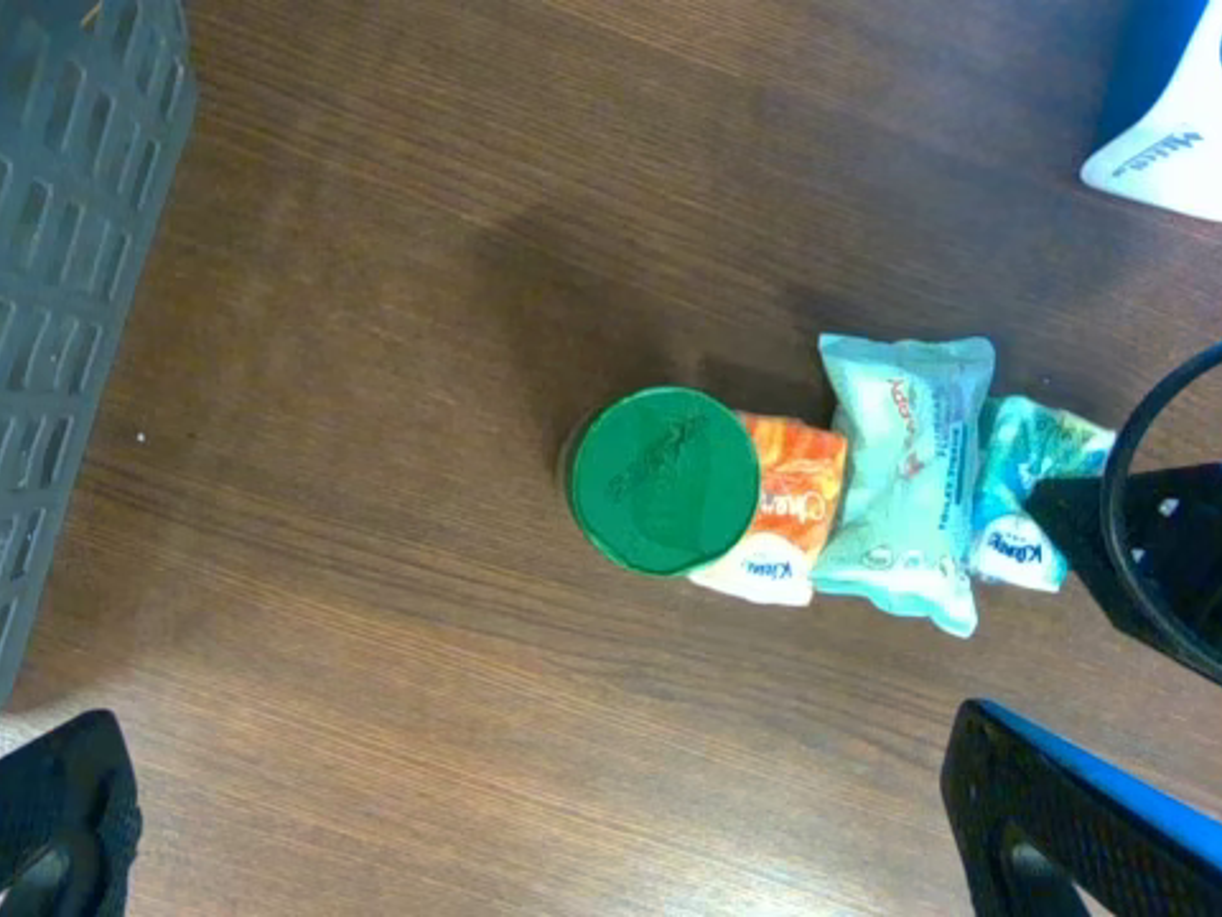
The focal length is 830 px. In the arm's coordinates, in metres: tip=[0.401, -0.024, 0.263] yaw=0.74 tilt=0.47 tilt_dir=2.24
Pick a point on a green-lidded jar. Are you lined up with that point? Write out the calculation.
Green-lidded jar: pixel (658, 459)
Where the gripper would land: (519, 544)
Offset right in the picture ≈ 0.046 m
Offset up in the picture ≈ 0.037 m
Picture right, in the arm's axes = (cos(yaw), sin(yaw)) = (cos(0.74), sin(0.74)) = (0.738, 0.674)
Picture up, in the arm's axes = (-sin(yaw), cos(yaw)) = (-0.674, 0.738)
Move = offset right × picture right + offset up × picture up = 0.046 × (0.738, 0.674) + 0.037 × (-0.674, 0.738) = (0.009, 0.058) m
Goal = tip + move = (0.401, -0.024) + (0.009, 0.058) = (0.410, 0.034) m
Distance to move = √(0.009² + 0.058²) = 0.059 m
Lined up (within 0.02 m)? 0.059 ≥ 0.02, so no
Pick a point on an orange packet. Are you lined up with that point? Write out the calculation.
Orange packet: pixel (759, 574)
Where the gripper would land: (519, 544)
Offset right in the picture ≈ 0.098 m
Offset up in the picture ≈ -0.008 m
Picture right, in the arm's axes = (cos(yaw), sin(yaw)) = (cos(0.74), sin(0.74)) = (0.738, 0.674)
Picture up, in the arm's axes = (-sin(yaw), cos(yaw)) = (-0.674, 0.738)
Move = offset right × picture right + offset up × picture up = 0.098 × (0.738, 0.674) + (-0.008) × (-0.674, 0.738) = (0.078, 0.060) m
Goal = tip + move = (0.401, -0.024) + (0.078, 0.060) = (0.479, 0.036) m
Distance to move = √(0.078² + 0.060²) = 0.098 m
Lined up (within 0.02 m)? 0.098 ≥ 0.02, so no
